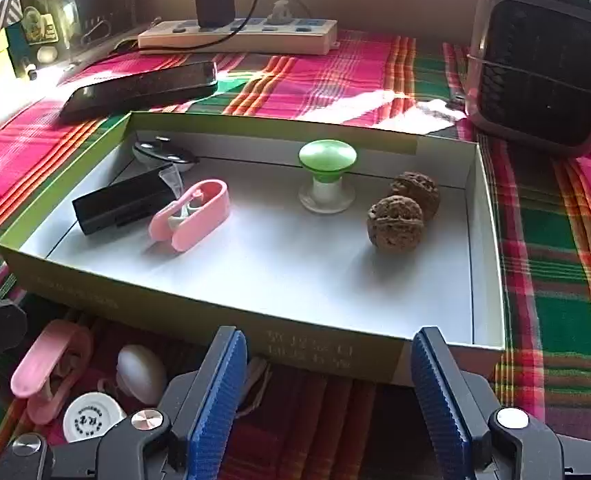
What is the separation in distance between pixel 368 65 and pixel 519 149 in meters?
0.20

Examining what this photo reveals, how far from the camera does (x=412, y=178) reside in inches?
8.97

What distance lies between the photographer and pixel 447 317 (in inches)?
7.40

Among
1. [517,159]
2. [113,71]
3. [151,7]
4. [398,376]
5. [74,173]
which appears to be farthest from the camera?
[151,7]

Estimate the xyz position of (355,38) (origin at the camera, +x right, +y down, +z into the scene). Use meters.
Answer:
(0.076, -0.263, 0.506)

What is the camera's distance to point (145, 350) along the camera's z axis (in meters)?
0.16

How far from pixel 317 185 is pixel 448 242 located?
0.265 feet

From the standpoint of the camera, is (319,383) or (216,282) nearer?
(319,383)

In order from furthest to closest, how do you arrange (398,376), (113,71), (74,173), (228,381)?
(113,71)
(74,173)
(398,376)
(228,381)

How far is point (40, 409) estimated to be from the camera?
0.495ft

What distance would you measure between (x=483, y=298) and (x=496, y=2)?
216 millimetres

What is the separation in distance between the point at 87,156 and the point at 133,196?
54mm

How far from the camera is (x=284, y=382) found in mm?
172

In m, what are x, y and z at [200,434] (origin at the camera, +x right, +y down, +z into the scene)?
(-0.019, 0.039, 0.077)

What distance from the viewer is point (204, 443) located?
0.256ft

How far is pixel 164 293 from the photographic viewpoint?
160 mm

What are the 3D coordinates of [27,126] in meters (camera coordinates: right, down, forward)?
(-0.281, -0.115, 0.367)

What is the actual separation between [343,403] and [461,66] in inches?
16.57

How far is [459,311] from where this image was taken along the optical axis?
0.19 meters

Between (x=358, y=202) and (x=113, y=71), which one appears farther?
(x=113, y=71)

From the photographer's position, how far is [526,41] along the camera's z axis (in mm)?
246

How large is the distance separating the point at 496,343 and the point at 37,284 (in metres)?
0.22

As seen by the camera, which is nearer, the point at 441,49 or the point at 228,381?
the point at 228,381
